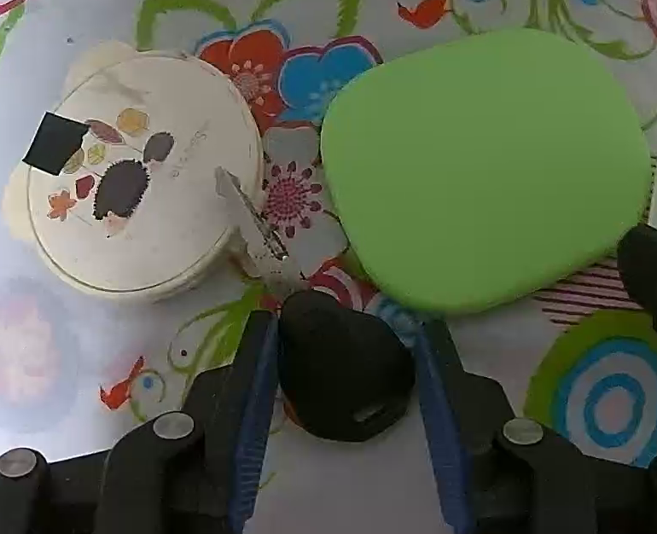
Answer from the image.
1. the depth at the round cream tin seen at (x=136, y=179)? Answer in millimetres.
134mm
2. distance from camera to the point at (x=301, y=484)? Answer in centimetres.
12.5cm
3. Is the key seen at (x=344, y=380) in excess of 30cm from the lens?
no
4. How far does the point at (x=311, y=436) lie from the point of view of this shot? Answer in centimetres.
12.7cm
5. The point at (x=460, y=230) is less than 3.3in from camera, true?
no
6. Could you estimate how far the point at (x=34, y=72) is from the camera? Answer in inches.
6.1in
